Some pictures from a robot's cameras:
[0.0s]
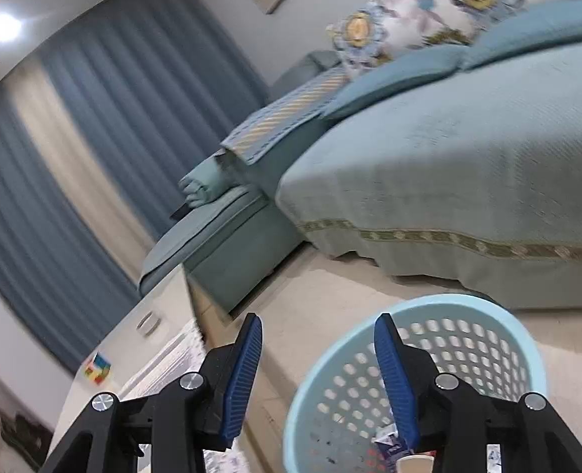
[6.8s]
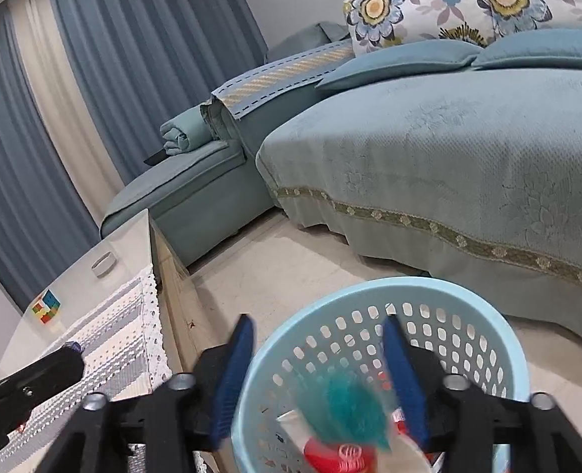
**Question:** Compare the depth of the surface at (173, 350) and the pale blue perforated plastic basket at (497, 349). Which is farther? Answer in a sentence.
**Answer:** The more distant is the surface at (173, 350).

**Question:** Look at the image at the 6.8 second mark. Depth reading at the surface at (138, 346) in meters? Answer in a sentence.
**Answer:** I'd say 0.31 meters.

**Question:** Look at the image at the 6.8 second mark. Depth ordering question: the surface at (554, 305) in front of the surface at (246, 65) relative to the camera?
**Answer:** Yes

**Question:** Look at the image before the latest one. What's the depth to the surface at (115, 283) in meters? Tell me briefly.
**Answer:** Around 2.16 meters.

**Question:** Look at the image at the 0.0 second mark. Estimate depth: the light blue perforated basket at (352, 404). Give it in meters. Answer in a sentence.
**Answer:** The depth is 0.35 meters.

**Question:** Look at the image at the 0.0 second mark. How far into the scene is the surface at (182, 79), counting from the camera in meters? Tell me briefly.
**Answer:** Around 2.17 meters.

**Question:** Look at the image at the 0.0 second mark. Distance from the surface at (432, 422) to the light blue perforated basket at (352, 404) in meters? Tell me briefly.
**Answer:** Approximately 0.34 meters.

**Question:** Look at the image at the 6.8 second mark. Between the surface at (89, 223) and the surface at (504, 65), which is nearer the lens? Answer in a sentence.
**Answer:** The surface at (504, 65) is closest.

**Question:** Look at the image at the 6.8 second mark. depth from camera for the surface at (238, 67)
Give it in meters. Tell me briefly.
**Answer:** Estimated at 2.20 meters.

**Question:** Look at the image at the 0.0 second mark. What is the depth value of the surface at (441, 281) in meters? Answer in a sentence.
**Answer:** It's roughly 0.78 meters from the lens.

